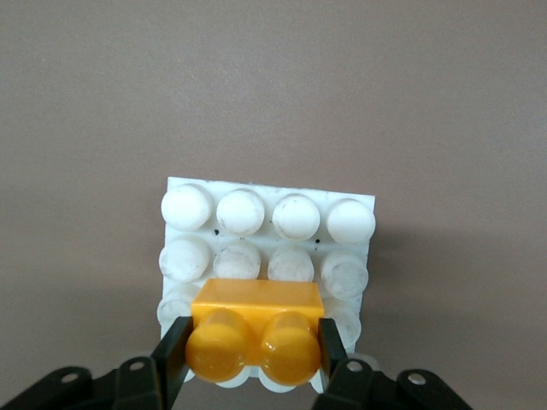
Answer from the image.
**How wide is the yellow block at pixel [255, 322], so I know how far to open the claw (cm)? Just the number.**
5.3

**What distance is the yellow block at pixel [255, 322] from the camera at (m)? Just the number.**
0.152

